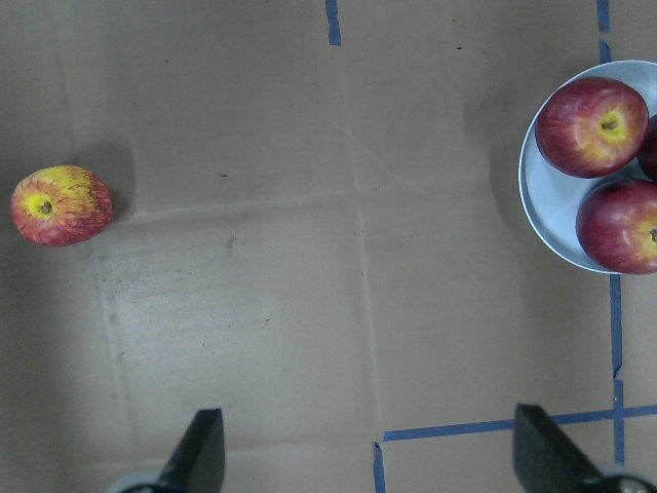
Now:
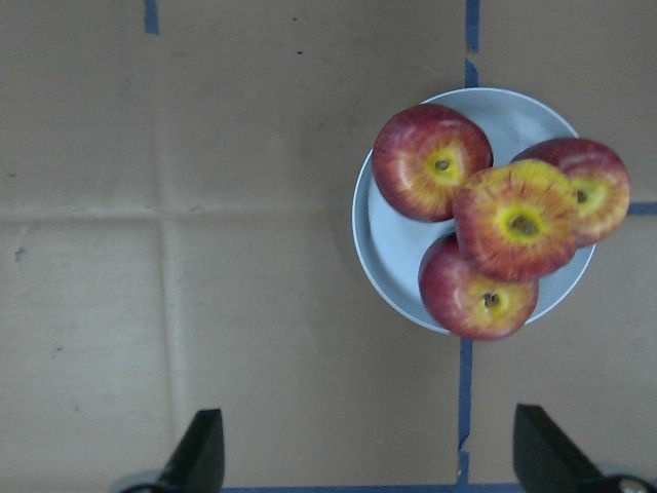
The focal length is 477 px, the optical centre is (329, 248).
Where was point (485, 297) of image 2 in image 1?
[652, 233]
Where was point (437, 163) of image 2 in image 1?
[605, 125]
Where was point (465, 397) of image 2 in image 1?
[617, 331]
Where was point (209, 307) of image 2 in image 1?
[393, 272]
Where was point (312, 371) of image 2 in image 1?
[484, 319]
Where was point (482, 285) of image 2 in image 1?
[650, 222]
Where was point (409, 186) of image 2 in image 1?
[584, 146]
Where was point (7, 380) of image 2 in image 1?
[225, 350]
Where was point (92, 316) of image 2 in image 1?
[295, 289]
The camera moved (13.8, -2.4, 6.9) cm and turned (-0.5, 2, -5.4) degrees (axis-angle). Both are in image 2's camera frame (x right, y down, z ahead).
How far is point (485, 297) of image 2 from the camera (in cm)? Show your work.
In image 1: (652, 233)
Lens distortion: small
Corrected for the turn = (652, 233) rotated by (0.5, -2, 5.4) degrees = (628, 258)
Parallax in x = 628 - 485 = 143 px
Pixels from centre = 628 - 329 = 299 px
Depth = (focal length * move right - pixels from centre * move ahead) / parallax = (477 * 13.8 - 299 * 6.9) / 143 = (6582.6 - 2063.1) / 143 = 4519.5 / 143 = 31.6 cm
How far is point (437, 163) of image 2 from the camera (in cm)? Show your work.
In image 1: (605, 125)
Lens distortion: small
Corrected for the turn = (605, 125) rotated by (0.5, -2, 5.4) degrees = (594, 148)
Parallax in x = 594 - 437 = 157 px
Pixels from centre = 594 - 329 = 265 px
Depth = (focal length * move right - pixels from centre * move ahead) / parallax = (477 * 13.8 - 265 * 6.9) / 157 = (6582.6 - 1828.5) / 157 = 4754.1 / 157 = 30.3 cm
